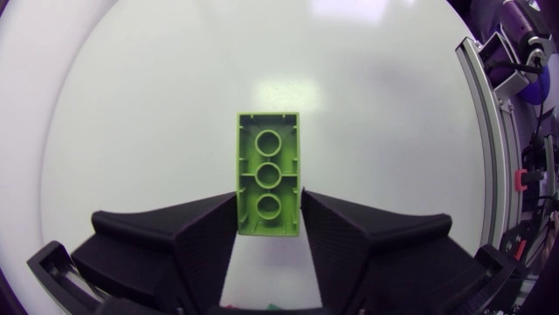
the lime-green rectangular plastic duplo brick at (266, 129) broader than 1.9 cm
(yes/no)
yes
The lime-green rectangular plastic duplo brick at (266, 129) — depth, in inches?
3.7
